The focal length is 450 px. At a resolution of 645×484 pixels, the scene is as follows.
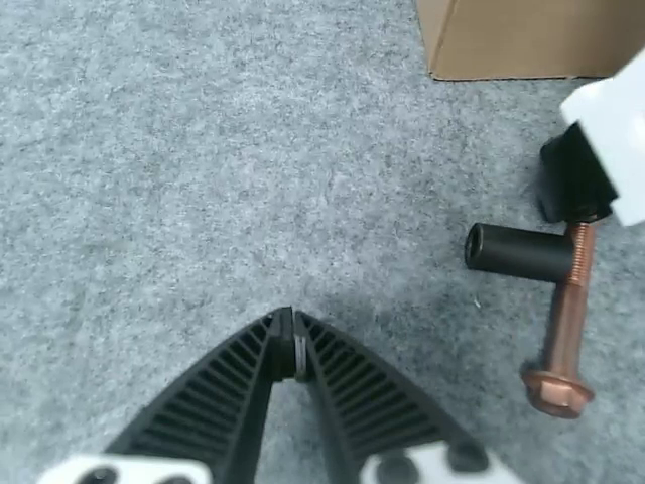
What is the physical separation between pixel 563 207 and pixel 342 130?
95 mm

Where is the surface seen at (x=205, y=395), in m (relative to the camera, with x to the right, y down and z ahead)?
(-0.023, 0.031, 0.091)

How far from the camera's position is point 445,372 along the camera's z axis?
6.36 inches

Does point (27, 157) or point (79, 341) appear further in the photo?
point (27, 157)

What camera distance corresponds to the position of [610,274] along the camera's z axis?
178 millimetres

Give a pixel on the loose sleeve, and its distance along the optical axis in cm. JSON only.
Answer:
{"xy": [516, 253], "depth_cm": 16.4}

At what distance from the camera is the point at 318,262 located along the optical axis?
17.7cm

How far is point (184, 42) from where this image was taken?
0.724 feet

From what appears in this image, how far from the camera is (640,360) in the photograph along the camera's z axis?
16.5cm

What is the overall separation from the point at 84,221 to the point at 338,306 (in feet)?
0.349

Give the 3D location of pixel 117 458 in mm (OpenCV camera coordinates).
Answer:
(-32, 34, 72)

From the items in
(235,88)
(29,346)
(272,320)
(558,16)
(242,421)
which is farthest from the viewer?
(235,88)

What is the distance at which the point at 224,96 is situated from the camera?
20.8 cm

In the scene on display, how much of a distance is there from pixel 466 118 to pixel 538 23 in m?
0.045

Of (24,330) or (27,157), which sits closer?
(24,330)

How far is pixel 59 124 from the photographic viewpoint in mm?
200

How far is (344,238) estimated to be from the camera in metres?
0.181

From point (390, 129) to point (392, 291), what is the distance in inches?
2.98
